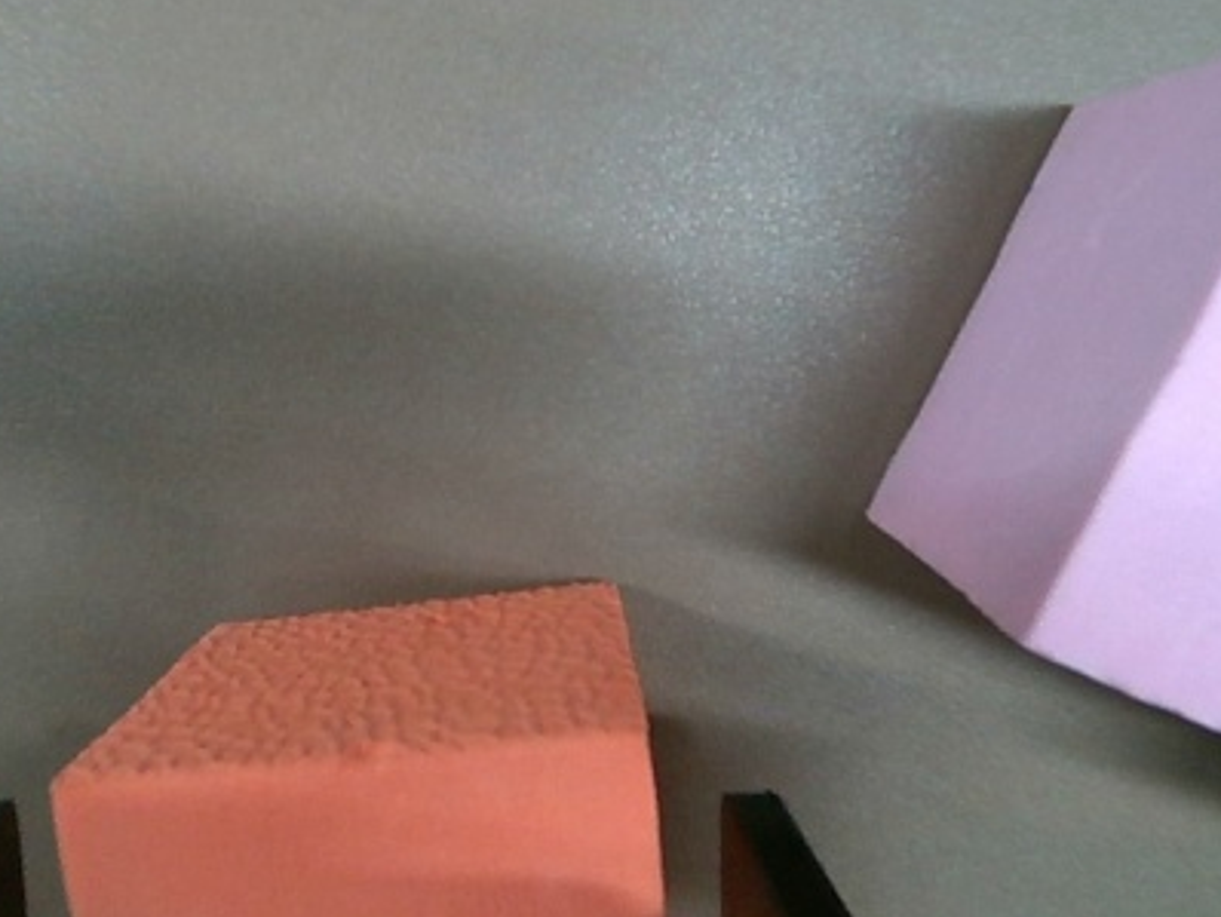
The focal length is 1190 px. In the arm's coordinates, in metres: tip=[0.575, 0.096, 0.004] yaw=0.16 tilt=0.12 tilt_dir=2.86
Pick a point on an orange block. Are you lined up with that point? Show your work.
Orange block: pixel (369, 798)
Going straight down, the gripper lands at: (374, 817)
Offset right in the picture ≈ 0.009 m
Offset up in the picture ≈ 0.026 m
Picture right, in the arm's axes = (cos(yaw), sin(yaw)) = (cos(0.16), sin(0.16)) = (0.987, 0.159)
Picture up, in the arm's axes = (-sin(yaw), cos(yaw)) = (-0.159, 0.987)
Move = offset right × picture right + offset up × picture up = 0.009 × (0.987, 0.159) + 0.026 × (-0.159, 0.987) = (0.005, 0.027) m
Target = tip + move = (0.575, 0.096) + (0.005, 0.027) = (0.580, 0.123) m
Length of the move = √(0.005² + 0.027²) = 0.027 m
Lined up (within 0.02 m)? 0.027 ≥ 0.02, so no
